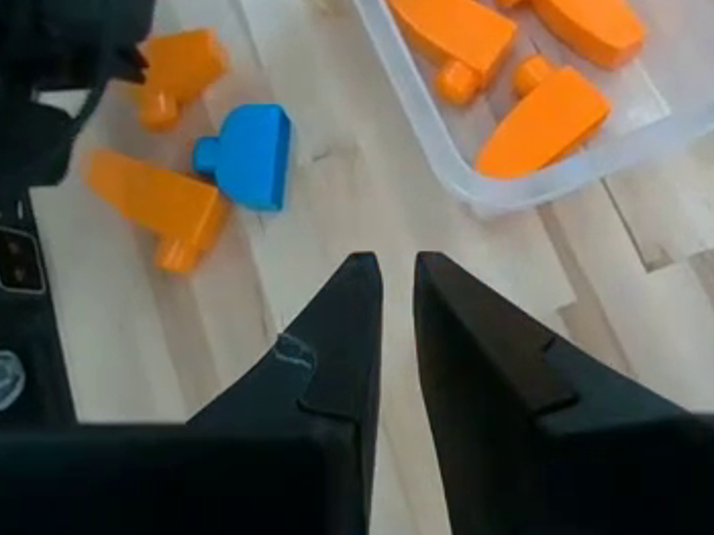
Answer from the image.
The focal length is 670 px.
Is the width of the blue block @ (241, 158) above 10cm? no
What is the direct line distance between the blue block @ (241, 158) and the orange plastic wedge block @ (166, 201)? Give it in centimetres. about 5.5cm
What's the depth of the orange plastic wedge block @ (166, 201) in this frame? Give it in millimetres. about 417mm
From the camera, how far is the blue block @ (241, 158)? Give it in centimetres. about 41.7cm
